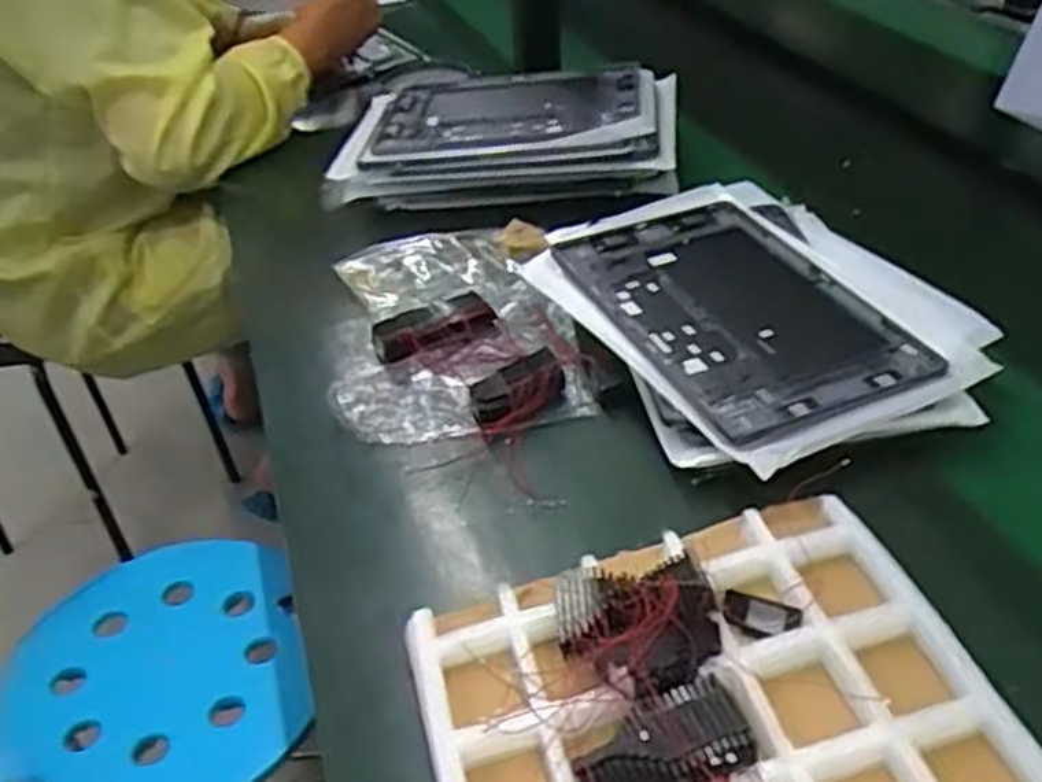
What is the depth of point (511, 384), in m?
0.650
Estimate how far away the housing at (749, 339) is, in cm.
67.9
